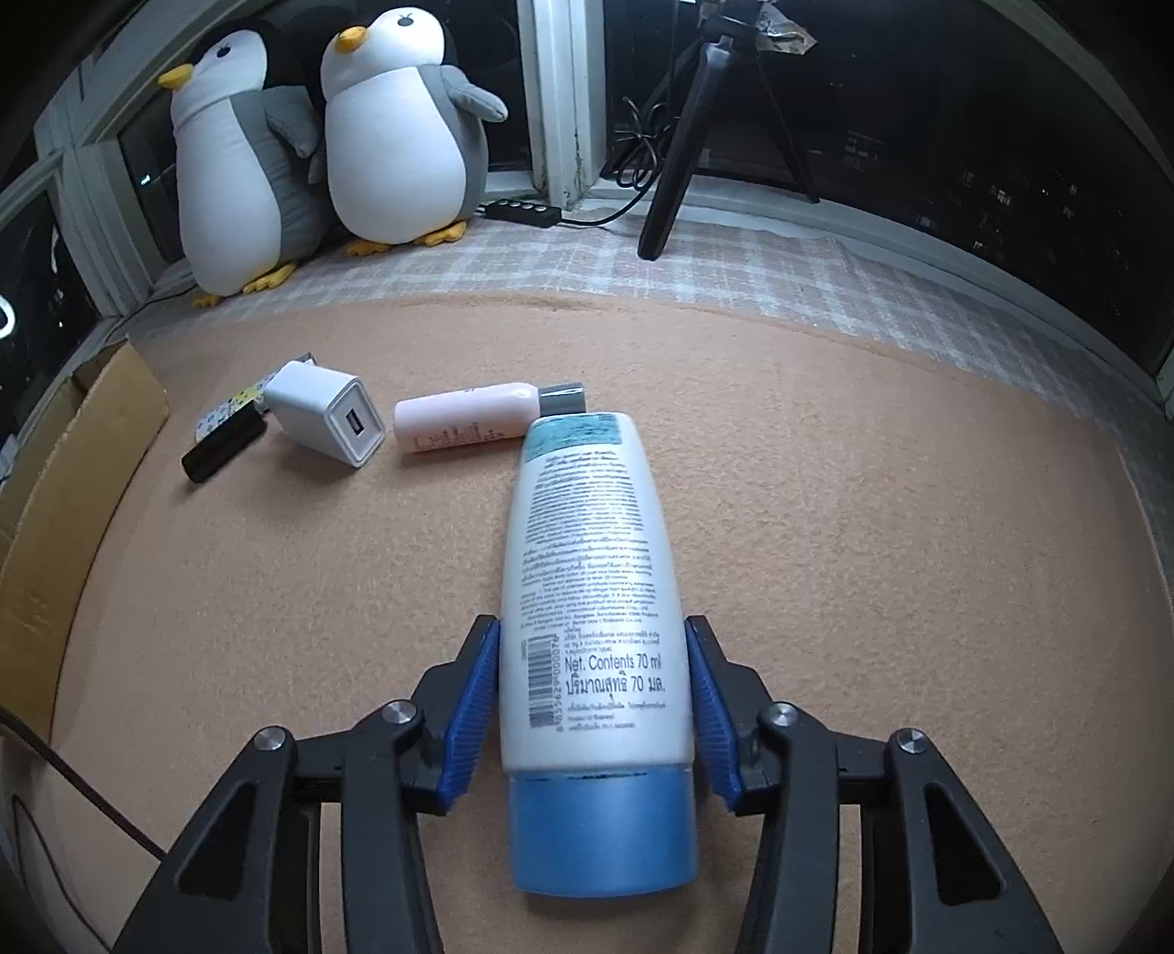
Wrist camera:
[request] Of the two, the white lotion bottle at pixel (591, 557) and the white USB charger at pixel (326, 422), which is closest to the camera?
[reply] white lotion bottle
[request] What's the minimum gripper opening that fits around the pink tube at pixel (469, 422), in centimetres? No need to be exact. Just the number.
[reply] 2
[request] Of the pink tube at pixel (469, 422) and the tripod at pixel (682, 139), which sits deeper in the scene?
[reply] tripod
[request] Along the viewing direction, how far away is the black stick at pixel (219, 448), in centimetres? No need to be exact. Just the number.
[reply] 17
